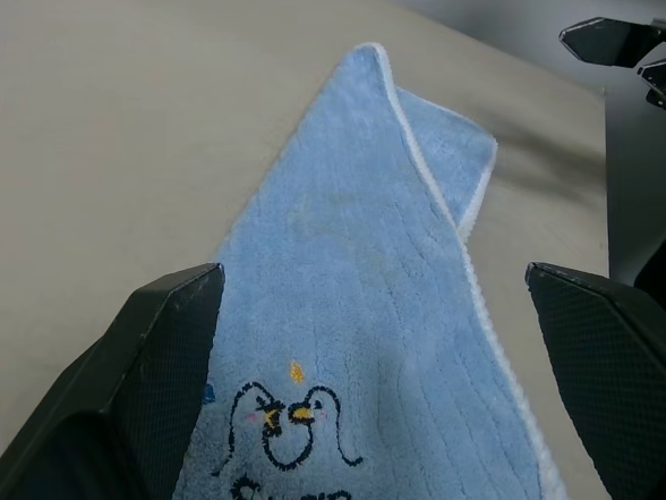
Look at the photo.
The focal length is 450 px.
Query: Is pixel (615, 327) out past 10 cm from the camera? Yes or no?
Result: No.
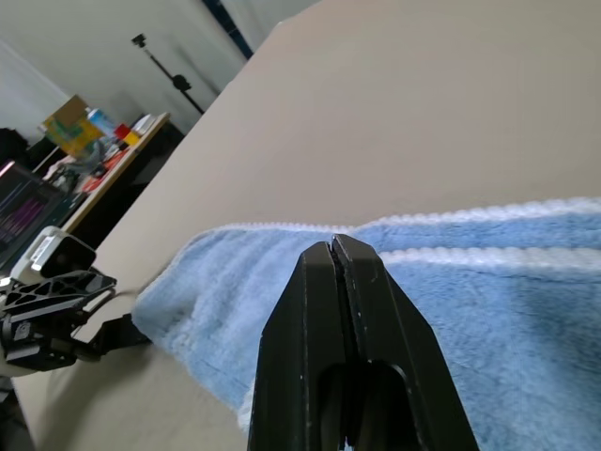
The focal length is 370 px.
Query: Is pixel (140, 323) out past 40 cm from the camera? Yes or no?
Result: No.
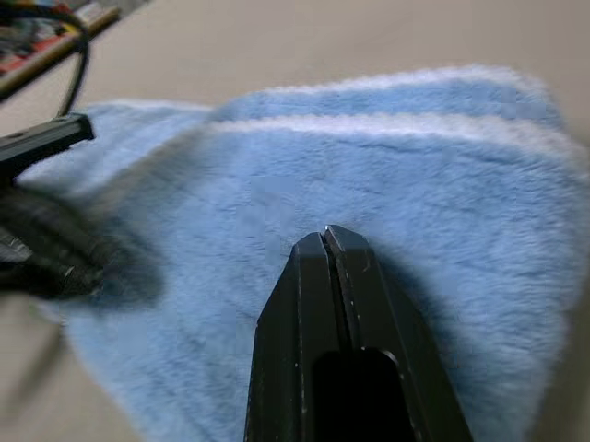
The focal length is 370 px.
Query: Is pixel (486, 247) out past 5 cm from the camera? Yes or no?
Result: Yes.
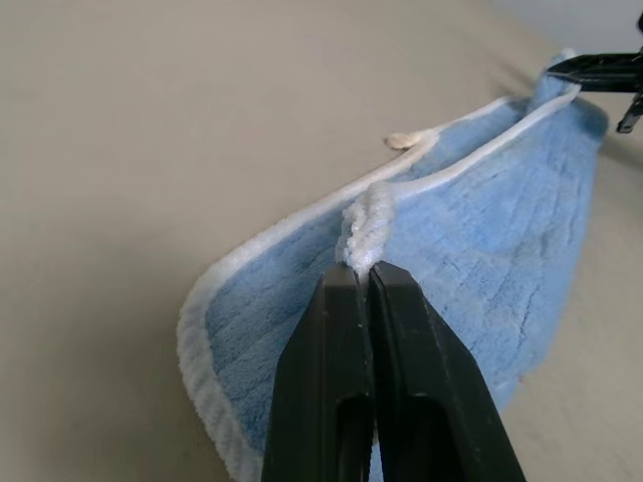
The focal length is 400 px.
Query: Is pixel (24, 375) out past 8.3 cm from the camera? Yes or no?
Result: Yes.
